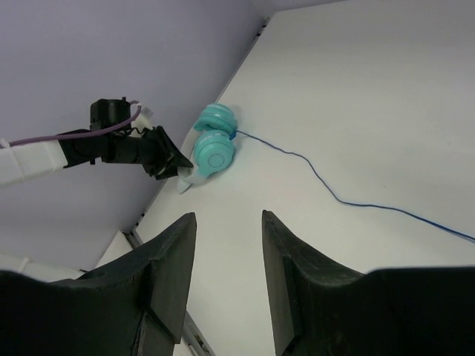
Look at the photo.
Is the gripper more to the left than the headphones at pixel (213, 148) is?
No
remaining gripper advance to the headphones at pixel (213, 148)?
34.1 cm.
